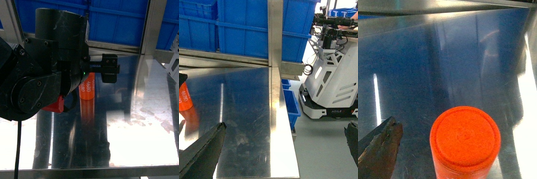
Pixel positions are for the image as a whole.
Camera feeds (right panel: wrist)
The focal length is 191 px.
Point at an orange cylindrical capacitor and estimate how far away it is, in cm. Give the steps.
Location: (465, 146)
Endpoints: (430, 148), (499, 148)
Size in the image = 499 − 430 = 69 px
Physical size ≈ 4.3 cm
Depth = focal length × physical size ÷ size in the image = 191 × 4.3 ÷ 69 = 11.9 cm
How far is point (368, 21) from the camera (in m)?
0.37
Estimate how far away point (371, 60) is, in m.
0.30
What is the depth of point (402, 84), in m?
0.27
